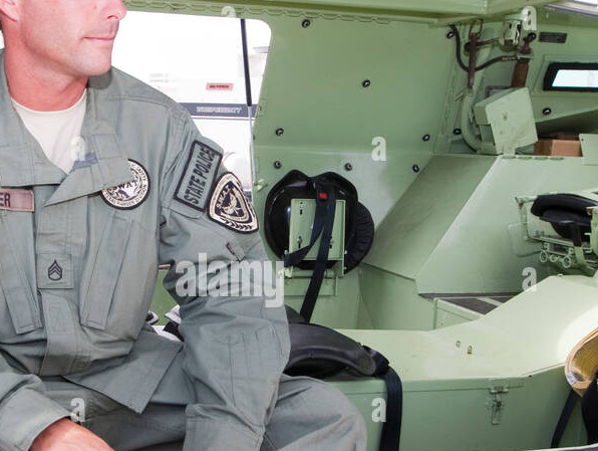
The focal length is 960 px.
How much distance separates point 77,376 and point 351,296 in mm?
2699

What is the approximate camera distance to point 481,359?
8.87 ft

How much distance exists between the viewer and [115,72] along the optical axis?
1.77 meters

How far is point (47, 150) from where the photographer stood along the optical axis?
163 cm

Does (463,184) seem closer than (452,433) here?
No

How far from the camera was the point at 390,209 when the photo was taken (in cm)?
426

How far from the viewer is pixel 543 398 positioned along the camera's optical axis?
103 inches

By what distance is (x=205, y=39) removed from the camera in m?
4.65

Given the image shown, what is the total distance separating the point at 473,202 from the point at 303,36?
0.94 meters

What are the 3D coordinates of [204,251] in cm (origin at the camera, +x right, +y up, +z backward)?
(-16, -4, -163)

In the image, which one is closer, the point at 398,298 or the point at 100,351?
the point at 100,351

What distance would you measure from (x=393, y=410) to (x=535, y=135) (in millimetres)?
2066

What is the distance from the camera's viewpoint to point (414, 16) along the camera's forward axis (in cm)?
395

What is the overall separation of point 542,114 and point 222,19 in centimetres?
149

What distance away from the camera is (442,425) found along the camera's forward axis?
2475mm

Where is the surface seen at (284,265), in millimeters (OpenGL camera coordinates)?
(-62, -170, -4011)

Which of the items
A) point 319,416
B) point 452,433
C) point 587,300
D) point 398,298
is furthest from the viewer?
point 398,298

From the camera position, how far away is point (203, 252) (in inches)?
63.9

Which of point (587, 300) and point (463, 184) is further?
point (463, 184)

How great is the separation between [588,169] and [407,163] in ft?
2.46

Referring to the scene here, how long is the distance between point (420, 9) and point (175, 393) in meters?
2.45

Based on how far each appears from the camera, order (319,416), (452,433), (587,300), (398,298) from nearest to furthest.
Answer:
(319,416) < (452,433) < (587,300) < (398,298)

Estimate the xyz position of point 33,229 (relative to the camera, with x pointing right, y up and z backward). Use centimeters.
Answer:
(-43, -1, -154)
